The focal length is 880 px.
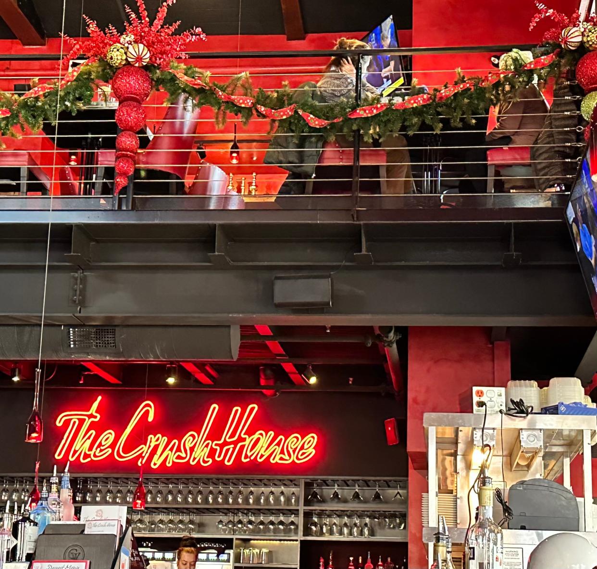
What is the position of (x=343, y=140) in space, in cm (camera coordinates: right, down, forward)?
(32, -102, 622)

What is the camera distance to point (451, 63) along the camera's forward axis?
8336 millimetres

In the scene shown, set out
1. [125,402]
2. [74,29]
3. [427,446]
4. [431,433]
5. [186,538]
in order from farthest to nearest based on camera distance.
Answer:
1. [125,402]
2. [74,29]
3. [186,538]
4. [427,446]
5. [431,433]

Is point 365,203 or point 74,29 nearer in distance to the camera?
point 365,203

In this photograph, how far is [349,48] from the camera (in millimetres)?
6352

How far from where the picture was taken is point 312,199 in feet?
20.2

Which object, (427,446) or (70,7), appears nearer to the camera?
(427,446)

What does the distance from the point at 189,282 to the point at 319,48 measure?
4.36 m

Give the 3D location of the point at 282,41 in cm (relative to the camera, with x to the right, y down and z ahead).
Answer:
(-18, -273, 986)

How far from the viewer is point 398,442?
10977mm

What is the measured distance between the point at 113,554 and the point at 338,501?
7.56 m

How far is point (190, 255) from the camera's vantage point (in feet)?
20.8

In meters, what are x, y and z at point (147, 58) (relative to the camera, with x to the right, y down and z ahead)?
(-0.99, -1.49, 5.77)

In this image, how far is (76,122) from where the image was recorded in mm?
6320

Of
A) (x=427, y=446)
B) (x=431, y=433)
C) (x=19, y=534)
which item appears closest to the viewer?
(x=19, y=534)

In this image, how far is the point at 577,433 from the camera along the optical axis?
5.68 m

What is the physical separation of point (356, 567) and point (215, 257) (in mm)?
6174

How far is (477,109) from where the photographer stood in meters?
5.78

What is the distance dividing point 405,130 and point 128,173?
2313 mm

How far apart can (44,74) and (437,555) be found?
27.2ft

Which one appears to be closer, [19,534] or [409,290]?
[19,534]

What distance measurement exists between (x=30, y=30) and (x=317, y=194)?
514cm

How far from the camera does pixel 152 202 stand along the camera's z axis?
621 cm
